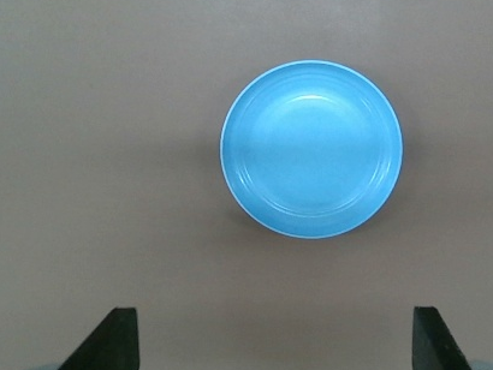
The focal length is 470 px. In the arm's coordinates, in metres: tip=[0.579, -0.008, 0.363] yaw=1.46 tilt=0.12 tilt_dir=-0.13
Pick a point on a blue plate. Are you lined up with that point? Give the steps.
Blue plate: pixel (312, 135)
Spot straight below the gripper: (298, 130)
Offset right in the picture ≈ 0.015 m
Offset up in the picture ≈ -0.006 m
Picture right, in the arm's axes = (cos(yaw), sin(yaw)) = (cos(1.46), sin(1.46)) = (0.111, 0.994)
Picture up, in the arm's axes = (-sin(yaw), cos(yaw)) = (-0.994, 0.111)
Move = offset right * picture right + offset up * picture up = 0.015 * (0.111, 0.994) + (-0.006) * (-0.994, 0.111) = (0.008, 0.014) m
Target = tip + move = (0.579, -0.008) + (0.008, 0.014) = (0.587, 0.006) m
Length of the move = sqrt(0.008^2 + 0.014^2) = 0.016 m
Lined up (within 0.02 m)? 0.016 < 0.02, so yes
